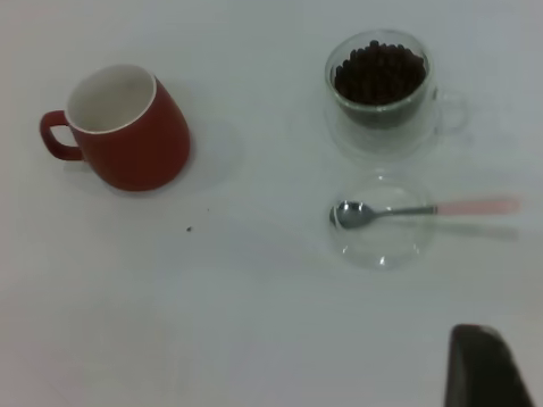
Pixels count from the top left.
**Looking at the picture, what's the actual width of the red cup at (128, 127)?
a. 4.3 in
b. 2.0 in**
a

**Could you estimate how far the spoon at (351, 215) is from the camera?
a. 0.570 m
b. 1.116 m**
a

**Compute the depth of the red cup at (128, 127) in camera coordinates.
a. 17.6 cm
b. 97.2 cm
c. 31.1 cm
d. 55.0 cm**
d

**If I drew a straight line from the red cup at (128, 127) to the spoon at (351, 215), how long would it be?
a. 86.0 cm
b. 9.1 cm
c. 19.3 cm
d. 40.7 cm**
c

